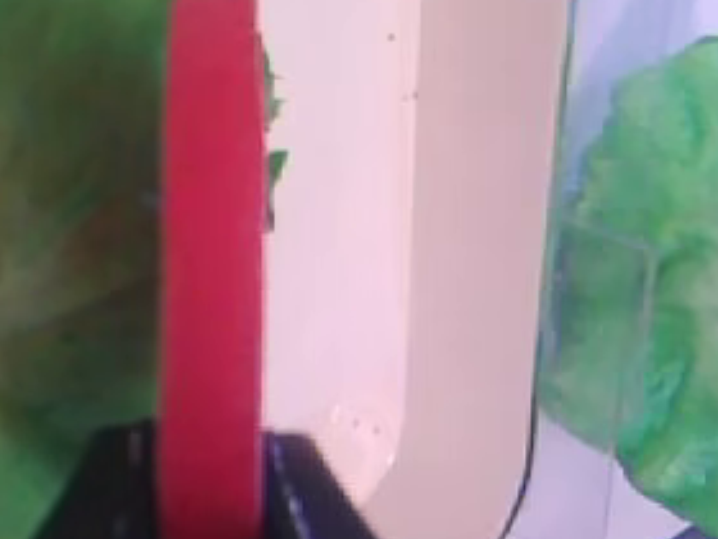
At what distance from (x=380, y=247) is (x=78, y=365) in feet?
0.285

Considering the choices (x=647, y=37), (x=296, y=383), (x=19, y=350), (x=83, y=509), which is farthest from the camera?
(x=647, y=37)

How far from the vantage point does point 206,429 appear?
93mm

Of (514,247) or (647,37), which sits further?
(647,37)

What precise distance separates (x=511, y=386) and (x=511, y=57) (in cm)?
6.2

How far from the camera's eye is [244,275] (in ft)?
0.308

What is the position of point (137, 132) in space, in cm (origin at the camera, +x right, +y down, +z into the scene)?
(-2.7, -1.7, 15.2)

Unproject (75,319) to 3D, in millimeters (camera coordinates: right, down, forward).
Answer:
(-36, 6, 157)

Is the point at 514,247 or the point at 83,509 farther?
the point at 514,247

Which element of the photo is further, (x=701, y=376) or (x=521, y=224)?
(x=701, y=376)

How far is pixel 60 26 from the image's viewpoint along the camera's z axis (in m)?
0.143

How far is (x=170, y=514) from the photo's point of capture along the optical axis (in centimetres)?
9.4

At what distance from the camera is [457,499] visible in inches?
9.91

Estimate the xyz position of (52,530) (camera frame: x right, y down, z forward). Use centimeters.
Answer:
(-2.3, 2.0, 9.5)

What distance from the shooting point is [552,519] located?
275 millimetres

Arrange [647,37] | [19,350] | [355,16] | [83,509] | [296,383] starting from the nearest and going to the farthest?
[83,509] < [19,350] < [355,16] < [296,383] < [647,37]

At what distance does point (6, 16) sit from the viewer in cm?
13.8

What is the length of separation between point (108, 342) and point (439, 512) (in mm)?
111

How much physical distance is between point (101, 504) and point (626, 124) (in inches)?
6.81

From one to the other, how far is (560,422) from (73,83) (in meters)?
0.152

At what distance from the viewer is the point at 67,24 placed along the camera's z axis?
144 millimetres

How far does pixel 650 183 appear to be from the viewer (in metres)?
0.250

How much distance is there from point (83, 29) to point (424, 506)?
14.0 centimetres
